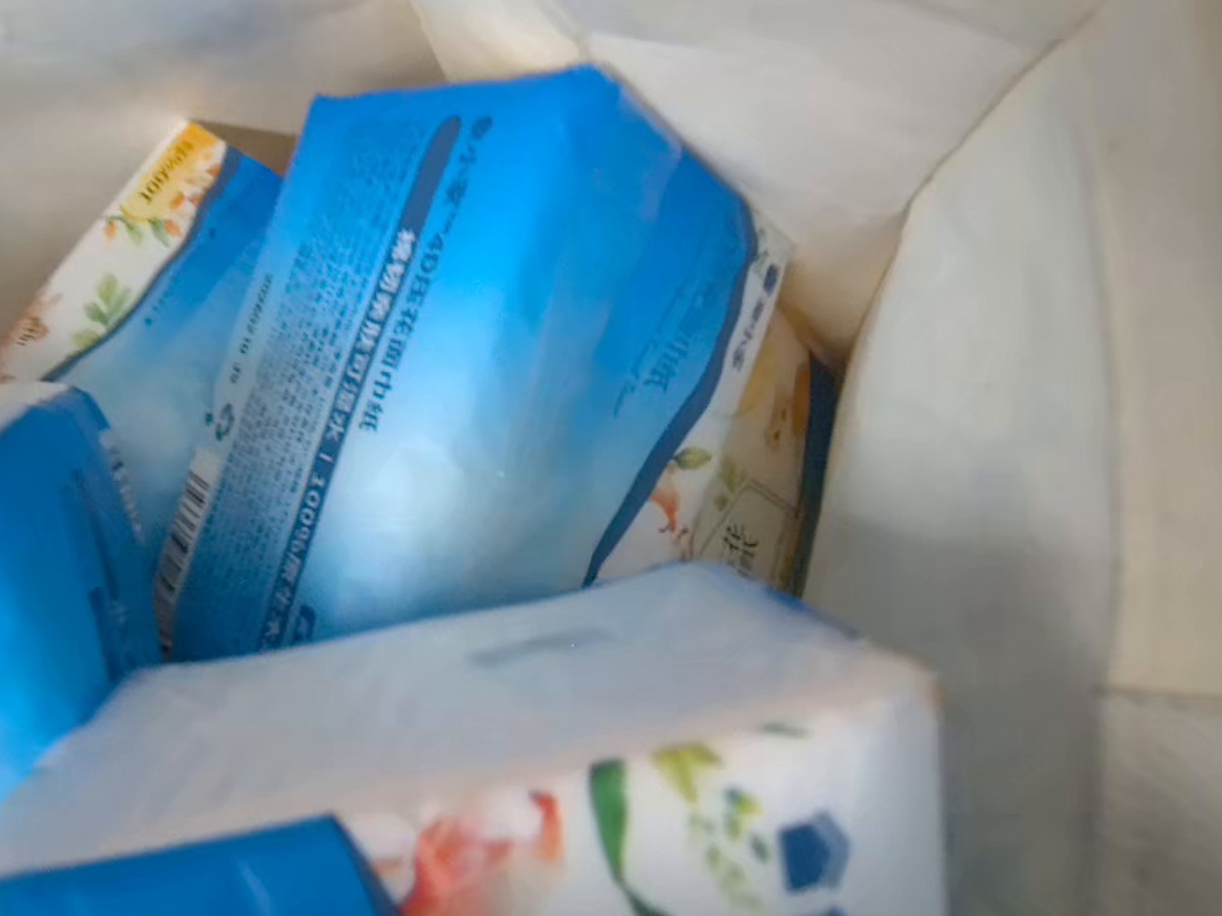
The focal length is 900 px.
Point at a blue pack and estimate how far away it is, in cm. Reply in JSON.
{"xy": [510, 304], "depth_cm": 15.0}
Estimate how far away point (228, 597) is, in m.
0.18
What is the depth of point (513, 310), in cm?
15.0
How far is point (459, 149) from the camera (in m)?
0.16
